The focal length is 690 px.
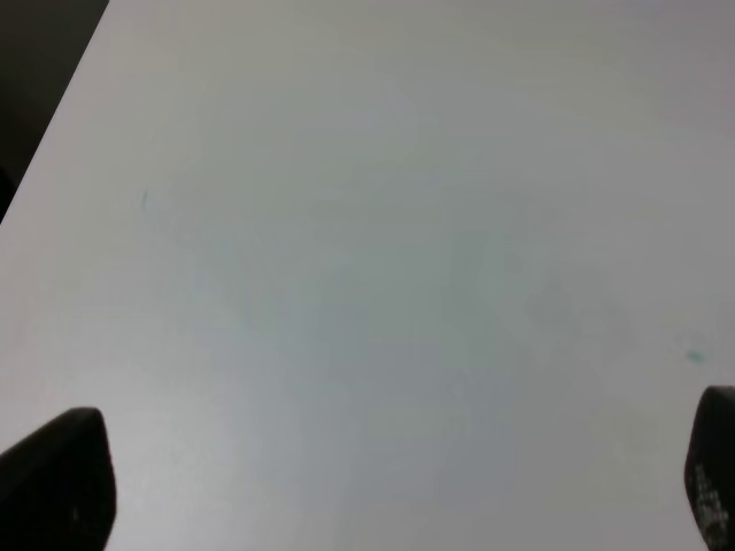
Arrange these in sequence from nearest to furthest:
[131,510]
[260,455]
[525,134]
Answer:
1. [131,510]
2. [260,455]
3. [525,134]

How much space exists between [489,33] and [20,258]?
360mm

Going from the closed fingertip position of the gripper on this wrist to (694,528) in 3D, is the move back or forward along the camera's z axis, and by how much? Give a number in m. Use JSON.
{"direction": "back", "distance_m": 0.028}

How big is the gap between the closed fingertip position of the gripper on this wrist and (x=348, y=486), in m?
0.216

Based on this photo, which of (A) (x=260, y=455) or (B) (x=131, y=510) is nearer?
(B) (x=131, y=510)

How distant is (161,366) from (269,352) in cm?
5.5

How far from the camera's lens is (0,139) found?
3.564 ft

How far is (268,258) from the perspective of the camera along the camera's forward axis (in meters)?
0.401

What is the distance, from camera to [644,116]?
480 mm

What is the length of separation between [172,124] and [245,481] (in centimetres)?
24.8

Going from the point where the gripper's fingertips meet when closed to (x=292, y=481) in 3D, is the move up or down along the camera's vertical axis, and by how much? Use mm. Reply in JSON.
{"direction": "down", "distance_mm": 65}

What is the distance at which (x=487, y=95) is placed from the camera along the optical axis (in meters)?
0.487

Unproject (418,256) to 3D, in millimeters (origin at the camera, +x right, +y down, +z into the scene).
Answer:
(27, -14, 407)

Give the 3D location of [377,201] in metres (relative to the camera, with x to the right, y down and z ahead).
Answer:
(0.002, -0.048, 0.429)

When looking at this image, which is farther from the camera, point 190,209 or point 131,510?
point 190,209

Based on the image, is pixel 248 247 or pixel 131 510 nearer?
pixel 131 510

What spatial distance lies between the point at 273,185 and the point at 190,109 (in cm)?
9.0

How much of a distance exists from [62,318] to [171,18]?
10.38 inches

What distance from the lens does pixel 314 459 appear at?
1.100ft

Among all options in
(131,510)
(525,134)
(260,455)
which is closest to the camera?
(131,510)

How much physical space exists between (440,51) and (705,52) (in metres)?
0.198

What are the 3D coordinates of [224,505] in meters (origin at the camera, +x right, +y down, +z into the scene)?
(-0.068, 0.104, 0.322)

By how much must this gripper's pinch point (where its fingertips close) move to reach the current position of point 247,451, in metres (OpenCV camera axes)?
(-0.064, 0.053, 0.213)

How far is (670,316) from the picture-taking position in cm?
39.5

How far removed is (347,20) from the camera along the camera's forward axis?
534 millimetres

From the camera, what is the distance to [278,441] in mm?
340

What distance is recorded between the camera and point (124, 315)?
377 millimetres
